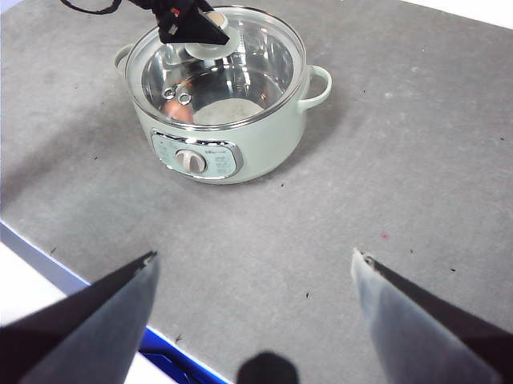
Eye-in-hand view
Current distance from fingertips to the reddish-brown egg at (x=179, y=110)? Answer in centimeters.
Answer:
44.0cm
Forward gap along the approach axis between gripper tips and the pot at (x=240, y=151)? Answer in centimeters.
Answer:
33.3cm
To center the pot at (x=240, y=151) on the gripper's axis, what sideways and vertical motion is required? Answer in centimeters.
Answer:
Left by 2.8cm, then down by 4.5cm
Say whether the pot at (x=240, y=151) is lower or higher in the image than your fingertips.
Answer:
Higher
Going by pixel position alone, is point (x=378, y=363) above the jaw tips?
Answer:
No
